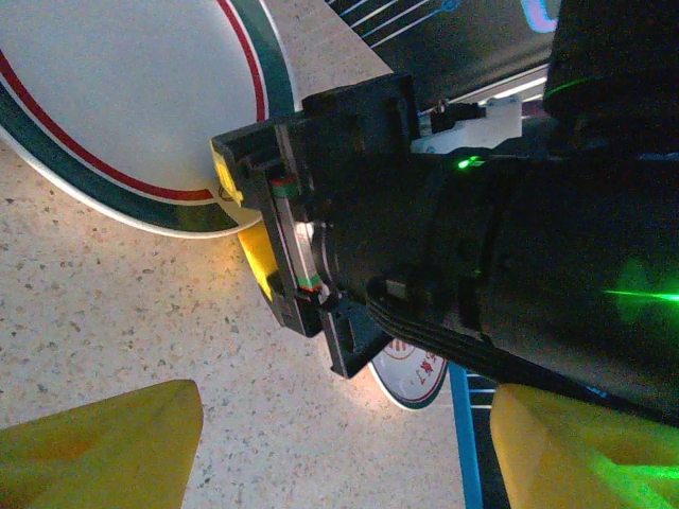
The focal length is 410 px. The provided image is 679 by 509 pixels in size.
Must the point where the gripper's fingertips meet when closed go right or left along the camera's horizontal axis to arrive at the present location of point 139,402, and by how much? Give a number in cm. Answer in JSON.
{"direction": "left", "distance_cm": 4.0}

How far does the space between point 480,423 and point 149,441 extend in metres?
0.493

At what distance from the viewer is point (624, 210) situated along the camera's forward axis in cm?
8.0

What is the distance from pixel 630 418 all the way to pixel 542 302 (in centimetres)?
2.5

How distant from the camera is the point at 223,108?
23.1cm

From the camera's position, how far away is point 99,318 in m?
0.158

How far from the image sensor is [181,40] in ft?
0.707

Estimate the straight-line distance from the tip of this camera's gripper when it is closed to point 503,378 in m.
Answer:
0.042

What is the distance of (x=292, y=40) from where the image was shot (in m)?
0.303

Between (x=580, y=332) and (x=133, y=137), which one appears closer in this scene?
(x=580, y=332)

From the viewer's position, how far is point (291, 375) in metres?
0.240

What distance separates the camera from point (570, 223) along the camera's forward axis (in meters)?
0.085

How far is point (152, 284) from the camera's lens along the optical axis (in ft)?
0.587

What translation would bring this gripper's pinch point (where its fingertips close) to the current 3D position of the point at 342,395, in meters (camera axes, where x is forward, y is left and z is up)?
(0.184, -0.001, -0.061)

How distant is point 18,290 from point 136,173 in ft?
0.221

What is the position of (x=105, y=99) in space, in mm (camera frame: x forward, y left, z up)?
(176, 101, 67)

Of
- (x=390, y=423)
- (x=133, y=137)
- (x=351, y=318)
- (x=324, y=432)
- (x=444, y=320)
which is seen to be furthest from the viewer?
(x=390, y=423)

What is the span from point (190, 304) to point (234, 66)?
0.143 metres

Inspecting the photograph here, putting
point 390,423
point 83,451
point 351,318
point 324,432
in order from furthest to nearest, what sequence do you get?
1. point 390,423
2. point 324,432
3. point 351,318
4. point 83,451

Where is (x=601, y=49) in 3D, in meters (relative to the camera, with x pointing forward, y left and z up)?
(0.082, -0.053, 0.041)

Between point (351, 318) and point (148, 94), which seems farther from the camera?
point (148, 94)

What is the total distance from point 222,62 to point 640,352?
23.8cm

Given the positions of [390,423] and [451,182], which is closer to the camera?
[451,182]

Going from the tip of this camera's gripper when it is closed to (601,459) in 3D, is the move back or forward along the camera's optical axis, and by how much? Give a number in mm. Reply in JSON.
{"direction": "back", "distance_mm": 33}

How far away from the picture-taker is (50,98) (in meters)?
0.158

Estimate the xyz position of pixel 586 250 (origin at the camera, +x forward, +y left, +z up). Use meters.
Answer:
(0.082, -0.049, 0.001)

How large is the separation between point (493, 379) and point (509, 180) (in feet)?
0.166
